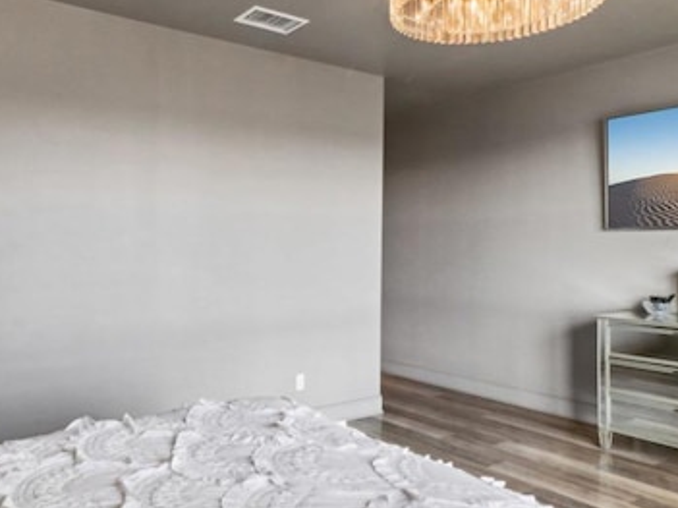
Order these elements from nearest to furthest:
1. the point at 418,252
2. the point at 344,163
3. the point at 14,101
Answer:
the point at 14,101 < the point at 344,163 < the point at 418,252

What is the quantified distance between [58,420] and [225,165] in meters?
1.83

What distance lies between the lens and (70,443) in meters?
1.73

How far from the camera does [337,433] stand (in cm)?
195

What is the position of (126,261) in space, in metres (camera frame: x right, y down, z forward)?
(-1.25, 0.05, 3.21)

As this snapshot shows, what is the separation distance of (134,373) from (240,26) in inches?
85.1

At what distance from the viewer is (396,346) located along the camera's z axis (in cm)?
588

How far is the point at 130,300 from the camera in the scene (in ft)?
10.6

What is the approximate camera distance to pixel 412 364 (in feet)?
18.7

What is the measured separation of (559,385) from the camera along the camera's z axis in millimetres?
4645

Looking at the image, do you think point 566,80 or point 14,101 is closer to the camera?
point 14,101

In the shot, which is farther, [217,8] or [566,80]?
[566,80]

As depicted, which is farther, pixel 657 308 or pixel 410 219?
pixel 410 219

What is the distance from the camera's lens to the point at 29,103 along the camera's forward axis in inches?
113

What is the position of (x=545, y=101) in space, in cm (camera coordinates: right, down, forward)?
(157, -118, 477)

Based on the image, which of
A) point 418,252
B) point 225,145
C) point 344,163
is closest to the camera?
point 225,145

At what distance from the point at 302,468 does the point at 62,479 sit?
0.67 m

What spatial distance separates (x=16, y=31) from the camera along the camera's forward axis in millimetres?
2840

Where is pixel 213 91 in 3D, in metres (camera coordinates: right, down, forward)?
(-0.81, -1.03, 3.62)

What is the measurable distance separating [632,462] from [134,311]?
122 inches

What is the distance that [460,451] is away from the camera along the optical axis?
3733 mm

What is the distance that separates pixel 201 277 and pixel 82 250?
2.53ft

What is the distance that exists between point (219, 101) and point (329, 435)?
246 cm
